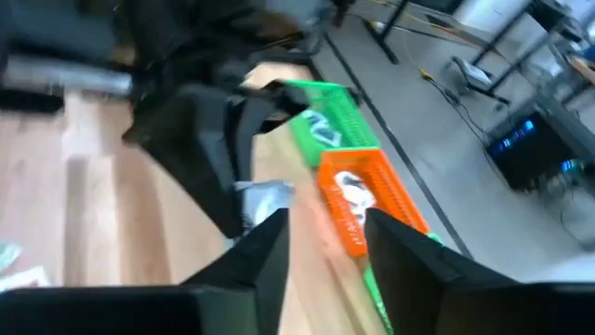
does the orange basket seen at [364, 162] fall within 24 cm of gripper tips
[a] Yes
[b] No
[b]

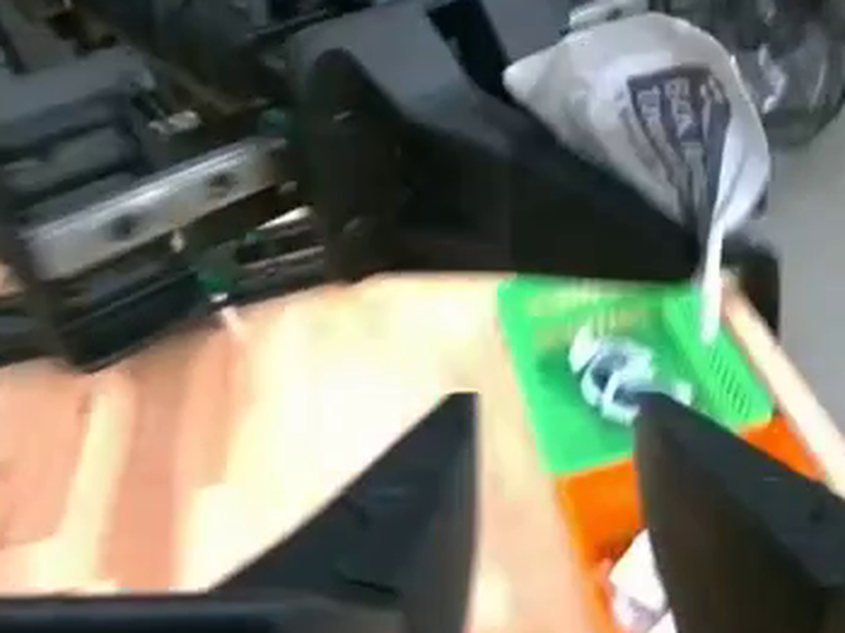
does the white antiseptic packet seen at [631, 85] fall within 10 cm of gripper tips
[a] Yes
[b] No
[a]

